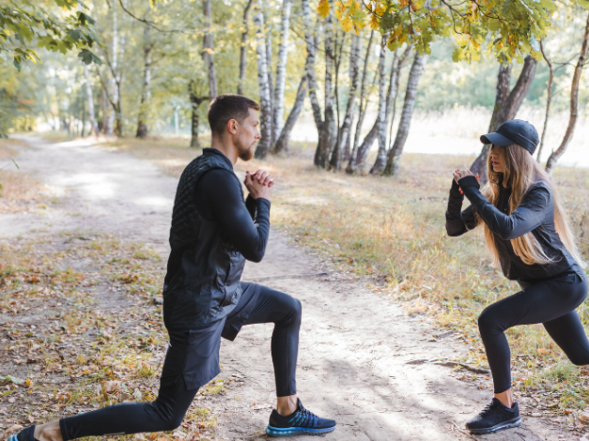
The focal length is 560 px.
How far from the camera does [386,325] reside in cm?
594

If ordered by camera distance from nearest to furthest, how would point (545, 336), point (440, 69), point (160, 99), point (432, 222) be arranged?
point (545, 336)
point (432, 222)
point (160, 99)
point (440, 69)

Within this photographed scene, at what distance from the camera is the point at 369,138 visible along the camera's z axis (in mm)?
17019

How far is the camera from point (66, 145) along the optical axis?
33345mm

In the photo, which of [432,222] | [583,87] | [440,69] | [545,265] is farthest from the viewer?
[440,69]

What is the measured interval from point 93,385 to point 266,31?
1445cm

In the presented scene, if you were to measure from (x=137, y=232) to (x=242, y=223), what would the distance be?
770 centimetres

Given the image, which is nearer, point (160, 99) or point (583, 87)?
point (583, 87)

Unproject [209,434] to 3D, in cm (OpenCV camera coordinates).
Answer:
(-55, 144, 389)

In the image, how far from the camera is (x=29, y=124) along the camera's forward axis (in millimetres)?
64743

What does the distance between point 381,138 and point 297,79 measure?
1336cm

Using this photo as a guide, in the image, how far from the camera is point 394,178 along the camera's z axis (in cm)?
1597

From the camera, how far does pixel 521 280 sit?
12.3 feet

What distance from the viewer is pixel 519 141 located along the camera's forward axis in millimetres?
3665

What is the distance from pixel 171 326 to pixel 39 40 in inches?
140

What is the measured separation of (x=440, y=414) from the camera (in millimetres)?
4115

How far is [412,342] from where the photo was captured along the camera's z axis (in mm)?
5478

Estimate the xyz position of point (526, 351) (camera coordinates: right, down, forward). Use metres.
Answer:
(2.13, 1.20, 4.98)

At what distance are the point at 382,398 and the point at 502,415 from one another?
0.96m

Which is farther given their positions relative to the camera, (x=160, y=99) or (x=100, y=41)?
(x=160, y=99)

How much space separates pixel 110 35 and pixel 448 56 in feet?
101

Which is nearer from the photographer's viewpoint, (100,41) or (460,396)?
(460,396)

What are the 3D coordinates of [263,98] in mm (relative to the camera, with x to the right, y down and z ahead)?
(-1067, -4378, 20160)
